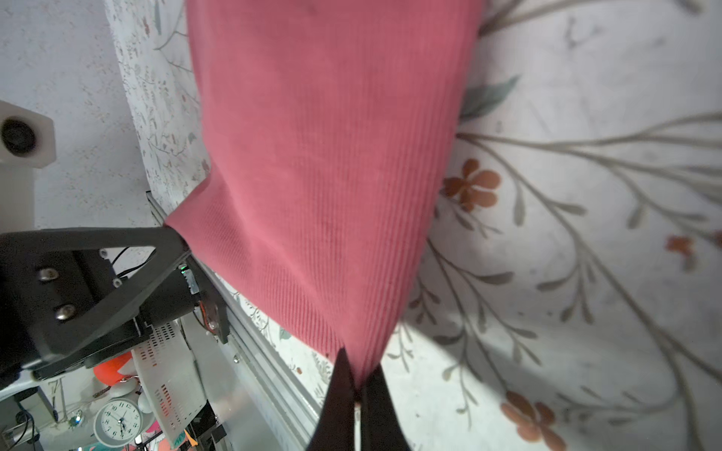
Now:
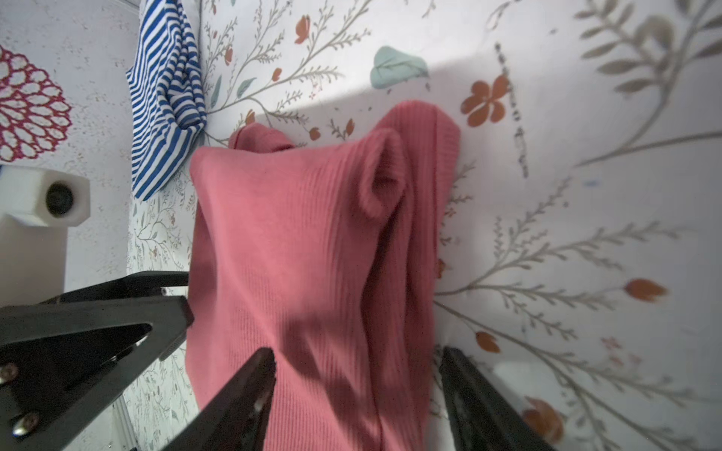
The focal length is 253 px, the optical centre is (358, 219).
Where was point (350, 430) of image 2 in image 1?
out of view
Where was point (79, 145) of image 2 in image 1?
out of view
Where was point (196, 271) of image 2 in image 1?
moved
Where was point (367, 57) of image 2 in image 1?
out of view
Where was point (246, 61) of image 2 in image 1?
out of view
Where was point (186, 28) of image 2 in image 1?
out of view
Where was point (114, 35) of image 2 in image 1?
out of view
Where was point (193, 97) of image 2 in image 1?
out of view
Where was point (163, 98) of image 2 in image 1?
out of view
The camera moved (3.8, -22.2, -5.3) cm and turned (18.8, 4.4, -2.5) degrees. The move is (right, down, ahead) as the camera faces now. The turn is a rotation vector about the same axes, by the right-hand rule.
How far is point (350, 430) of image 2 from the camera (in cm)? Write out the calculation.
Match in image 1: out of view, so can't triangulate
Estimated depth ~ 9.6 cm
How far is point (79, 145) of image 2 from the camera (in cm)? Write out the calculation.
Match in image 1: out of view, so can't triangulate
Estimated depth ~ 46.8 cm
